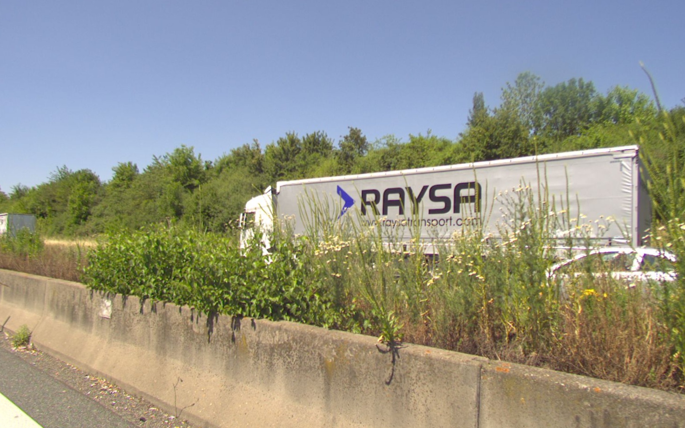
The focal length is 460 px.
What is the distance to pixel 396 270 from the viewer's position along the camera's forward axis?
11.9 feet

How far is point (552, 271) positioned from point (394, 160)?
29947 mm

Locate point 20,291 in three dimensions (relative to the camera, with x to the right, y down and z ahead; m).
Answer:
(-4.66, 1.09, 6.50)

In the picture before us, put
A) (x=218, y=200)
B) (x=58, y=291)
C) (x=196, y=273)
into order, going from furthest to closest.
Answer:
(x=218, y=200) → (x=58, y=291) → (x=196, y=273)

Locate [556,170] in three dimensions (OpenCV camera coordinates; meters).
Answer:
(1.26, -0.25, 2.81)

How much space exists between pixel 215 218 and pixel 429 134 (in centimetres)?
1956

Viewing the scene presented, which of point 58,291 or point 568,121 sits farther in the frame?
point 568,121

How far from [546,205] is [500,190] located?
360 mm

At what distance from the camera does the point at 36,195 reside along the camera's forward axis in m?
75.4

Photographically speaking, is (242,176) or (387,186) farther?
(242,176)

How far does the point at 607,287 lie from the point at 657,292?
253 mm

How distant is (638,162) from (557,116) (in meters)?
35.9

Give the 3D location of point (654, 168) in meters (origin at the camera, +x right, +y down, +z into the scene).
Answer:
(1.61, -0.23, 2.48)

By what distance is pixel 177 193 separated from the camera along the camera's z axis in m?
47.9

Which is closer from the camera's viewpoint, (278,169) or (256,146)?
(278,169)

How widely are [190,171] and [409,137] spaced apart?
29514mm

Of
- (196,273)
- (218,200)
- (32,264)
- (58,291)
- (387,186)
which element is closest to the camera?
(196,273)

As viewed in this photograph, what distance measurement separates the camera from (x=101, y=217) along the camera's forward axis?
57096 mm

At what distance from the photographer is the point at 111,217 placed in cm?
5664

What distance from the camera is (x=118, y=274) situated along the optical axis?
491 cm

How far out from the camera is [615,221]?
277 cm

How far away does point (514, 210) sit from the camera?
9.12 feet

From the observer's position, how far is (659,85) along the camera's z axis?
8.31 feet
